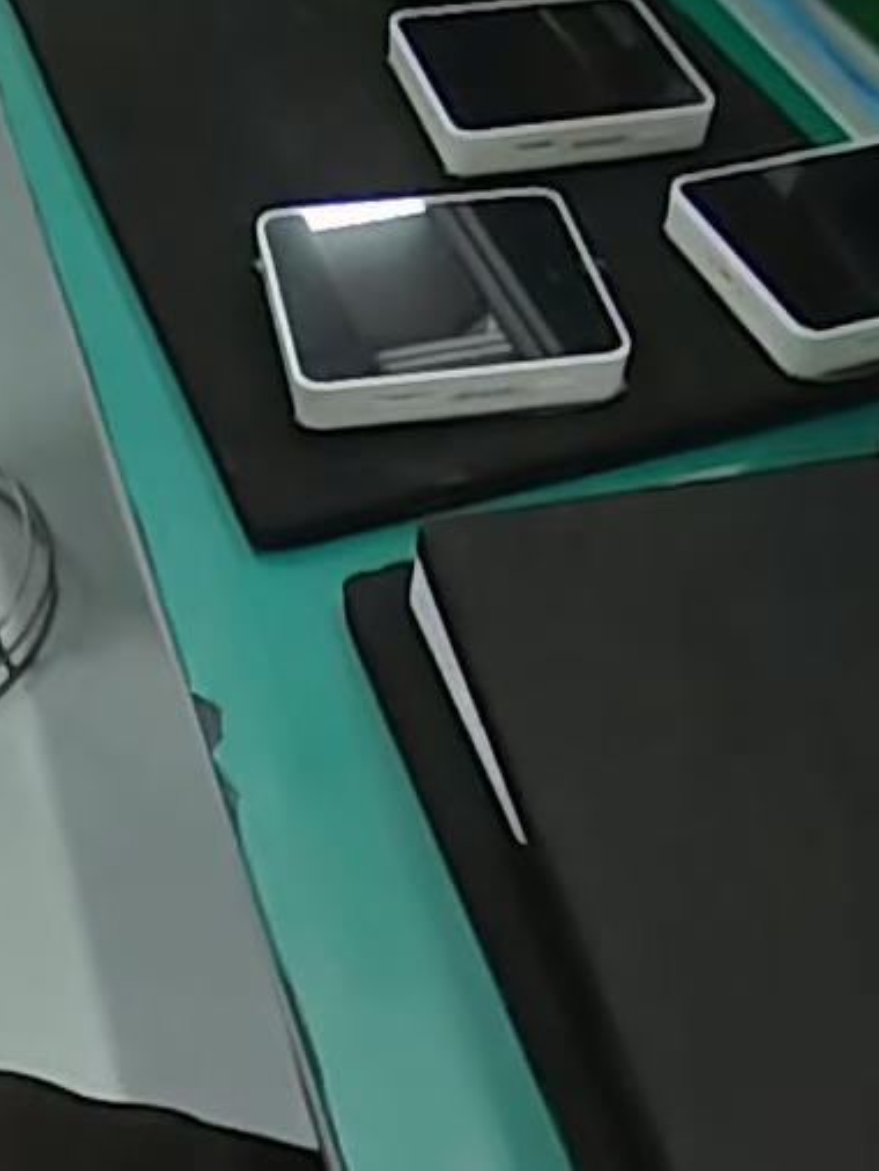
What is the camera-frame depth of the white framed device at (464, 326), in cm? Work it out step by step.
Edge pixels: (272, 328), (612, 296)
True size parallel to the image plane ≈ 10.4 cm
Apparent size = √((612 − 272)² + (328 − 296)²) = 342 px
Focal length ≈ 1460 px
Distance = focal length × true size / apparent size = 1460 × 10.4 / 342 = 44.4 cm
